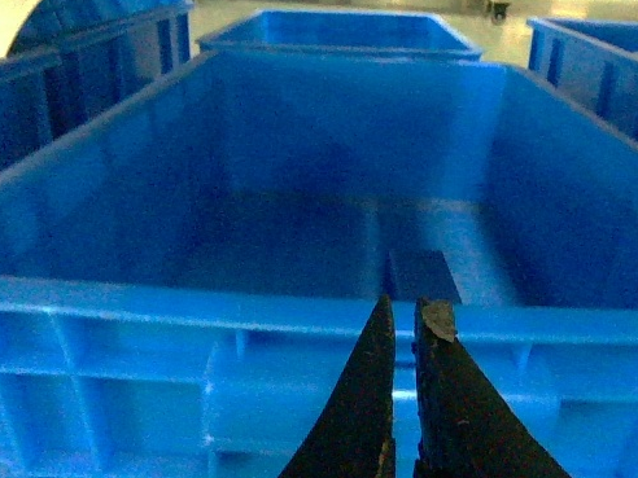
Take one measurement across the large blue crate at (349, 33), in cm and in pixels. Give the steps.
True size ≈ 32.0 cm
Edges: (225, 28), (466, 38)
Size in the image = sqrt((466 - 225)^2 + (38 - 28)^2) = 241 px
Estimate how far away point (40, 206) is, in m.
0.227
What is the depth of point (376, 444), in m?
0.064
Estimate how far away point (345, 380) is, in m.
0.078
